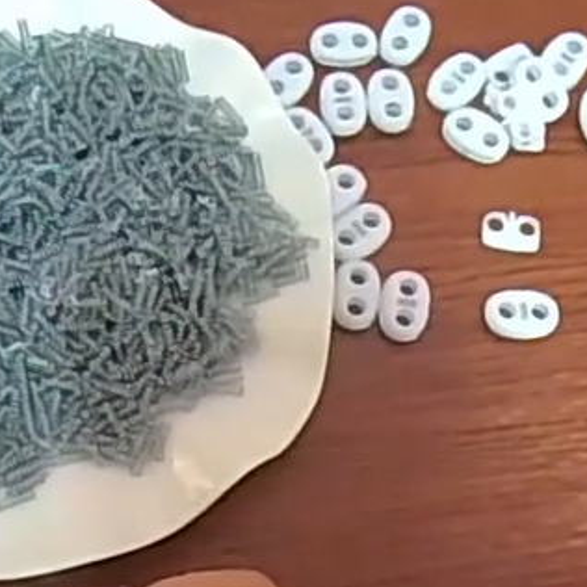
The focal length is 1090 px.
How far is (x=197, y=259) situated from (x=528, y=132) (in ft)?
0.40

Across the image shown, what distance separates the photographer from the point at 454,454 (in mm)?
331

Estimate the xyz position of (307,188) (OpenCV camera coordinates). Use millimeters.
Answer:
(4, -32, 335)

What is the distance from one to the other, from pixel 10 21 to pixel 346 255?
133mm

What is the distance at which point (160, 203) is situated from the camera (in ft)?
1.08

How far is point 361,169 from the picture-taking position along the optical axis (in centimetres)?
36.1

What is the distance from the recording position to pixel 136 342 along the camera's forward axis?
318mm

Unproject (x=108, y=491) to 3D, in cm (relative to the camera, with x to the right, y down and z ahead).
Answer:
(-5.2, 5.5, 30.1)

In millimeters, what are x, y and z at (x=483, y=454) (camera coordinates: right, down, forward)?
(57, 49, 333)

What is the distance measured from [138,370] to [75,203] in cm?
5.5

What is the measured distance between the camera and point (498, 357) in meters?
0.34

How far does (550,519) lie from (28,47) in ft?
0.71

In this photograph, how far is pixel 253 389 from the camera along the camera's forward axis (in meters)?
0.32

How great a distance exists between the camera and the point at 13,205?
12.79 inches

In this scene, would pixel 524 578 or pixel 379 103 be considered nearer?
pixel 524 578

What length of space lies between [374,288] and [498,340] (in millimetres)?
42

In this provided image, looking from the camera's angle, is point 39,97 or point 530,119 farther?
point 530,119

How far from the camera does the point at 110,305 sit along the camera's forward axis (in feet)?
1.04

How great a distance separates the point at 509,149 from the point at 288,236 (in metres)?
0.09

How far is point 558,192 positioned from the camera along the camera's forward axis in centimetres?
36.6
